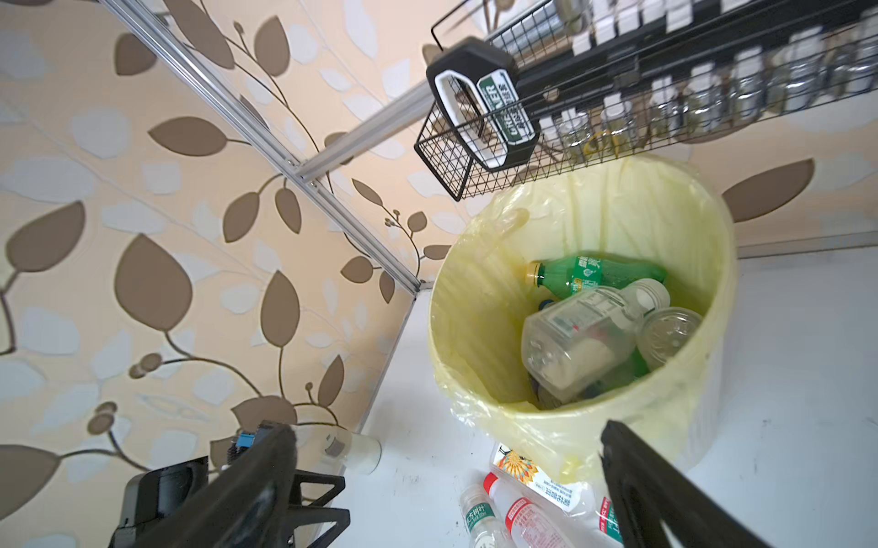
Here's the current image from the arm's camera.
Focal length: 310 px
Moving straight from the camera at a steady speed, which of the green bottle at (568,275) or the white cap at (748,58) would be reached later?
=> the green bottle
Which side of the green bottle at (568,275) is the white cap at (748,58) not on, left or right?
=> left
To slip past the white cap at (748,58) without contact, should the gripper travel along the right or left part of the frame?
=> left
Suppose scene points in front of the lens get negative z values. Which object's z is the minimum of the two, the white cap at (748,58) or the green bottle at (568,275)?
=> the green bottle
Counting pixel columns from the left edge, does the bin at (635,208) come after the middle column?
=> yes
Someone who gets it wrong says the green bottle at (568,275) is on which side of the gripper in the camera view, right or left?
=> left
